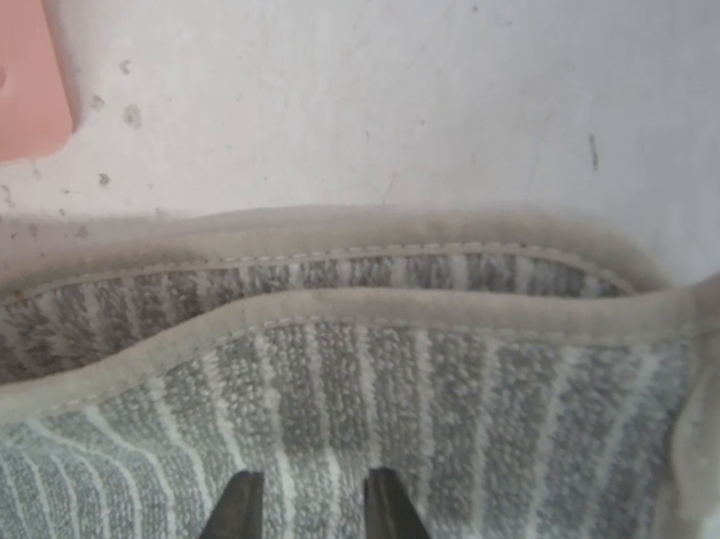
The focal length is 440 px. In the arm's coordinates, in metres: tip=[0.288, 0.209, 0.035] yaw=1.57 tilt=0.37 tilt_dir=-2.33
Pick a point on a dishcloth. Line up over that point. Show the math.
Dishcloth: pixel (450, 393)
Going straight down, the gripper lands at: (337, 451)
Error right in the image ≈ 0.025 m
Error up in the image ≈ 0.018 m
Image right, in the arm's axes = (cos(yaw), sin(yaw)) = (cos(1.57), sin(1.57)) = (0.001, 1.000)
Image up, in the arm's axes = (-sin(yaw), cos(yaw)) = (-1.000, 0.001)
Move = error right × image right + error up × image up = 0.025 × (0.001, 1.000) + 0.018 × (-1.000, 0.001) = (-0.018, 0.025) m
Target = tip + move = (0.288, 0.209) + (-0.018, 0.025) = (0.270, 0.234) m
Distance to move = √((-0.018)² + 0.025²) = 0.031 m
Lined up before the move (within 0.02 m)? 0.031 ≥ 0.02, so no
